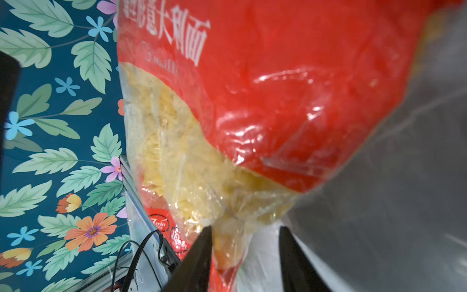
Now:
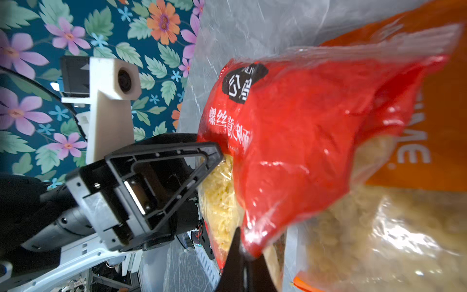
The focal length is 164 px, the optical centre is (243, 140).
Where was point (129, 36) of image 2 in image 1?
out of view
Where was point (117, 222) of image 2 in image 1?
out of view
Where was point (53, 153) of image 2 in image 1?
out of view
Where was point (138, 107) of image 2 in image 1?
[28, 113]
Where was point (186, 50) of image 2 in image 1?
out of view
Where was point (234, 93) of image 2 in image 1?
out of view
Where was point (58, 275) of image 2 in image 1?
out of view
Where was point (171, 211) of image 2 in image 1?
moved
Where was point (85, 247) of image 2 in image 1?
out of view
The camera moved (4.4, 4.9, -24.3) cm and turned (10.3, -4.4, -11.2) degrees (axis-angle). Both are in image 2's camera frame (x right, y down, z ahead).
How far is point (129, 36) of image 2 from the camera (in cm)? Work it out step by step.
In image 1: out of view, so can't triangulate
Estimated depth ≈ 44.8 cm
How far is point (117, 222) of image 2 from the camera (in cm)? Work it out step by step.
In image 1: out of view, so can't triangulate
Estimated depth ≈ 11.9 cm
